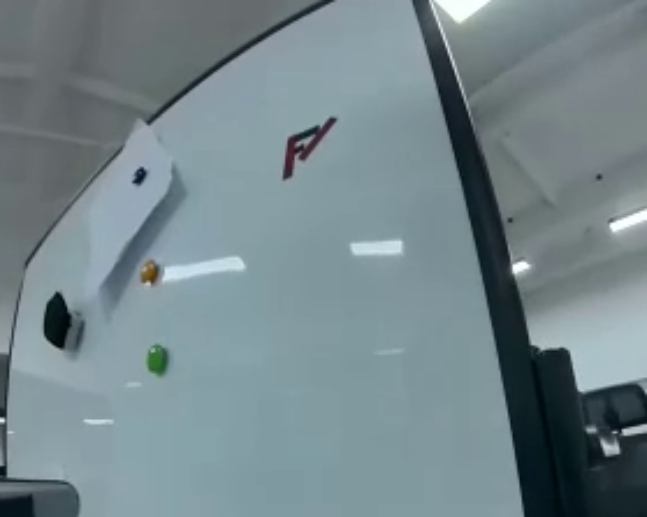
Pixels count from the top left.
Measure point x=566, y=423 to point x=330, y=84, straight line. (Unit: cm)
approx. 40.3cm

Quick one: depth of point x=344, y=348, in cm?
approx. 24.5cm

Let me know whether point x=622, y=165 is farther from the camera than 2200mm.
yes

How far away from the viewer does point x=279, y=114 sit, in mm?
approx. 433mm

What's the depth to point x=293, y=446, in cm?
approx. 23.5cm

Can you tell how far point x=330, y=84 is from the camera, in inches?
approx. 16.0in

